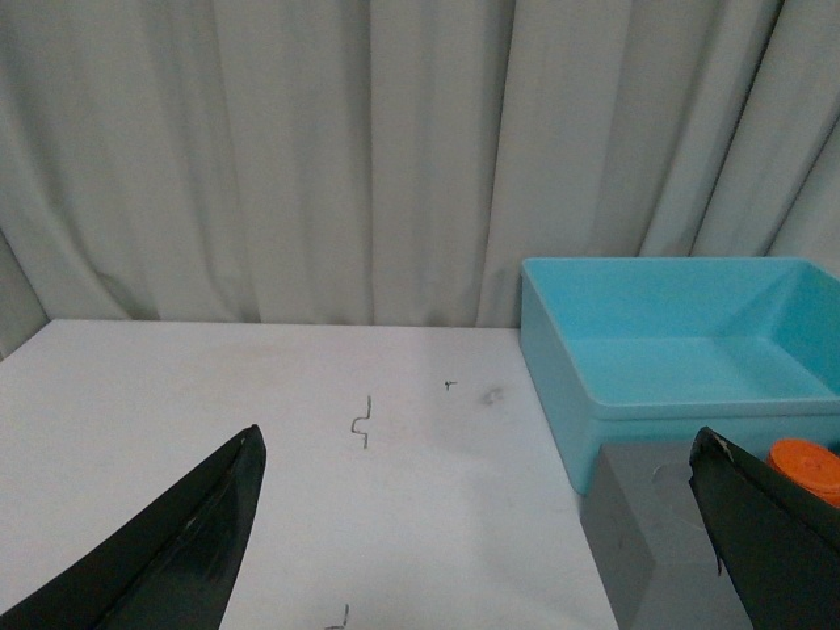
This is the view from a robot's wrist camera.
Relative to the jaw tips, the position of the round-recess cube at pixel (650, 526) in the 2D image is lower.
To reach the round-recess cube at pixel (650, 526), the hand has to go right.
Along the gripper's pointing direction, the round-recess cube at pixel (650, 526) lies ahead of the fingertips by 0.117 m.
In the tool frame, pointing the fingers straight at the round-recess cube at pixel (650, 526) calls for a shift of 0.120 m to the right and 0.175 m down.
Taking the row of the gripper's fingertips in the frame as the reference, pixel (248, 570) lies below it.
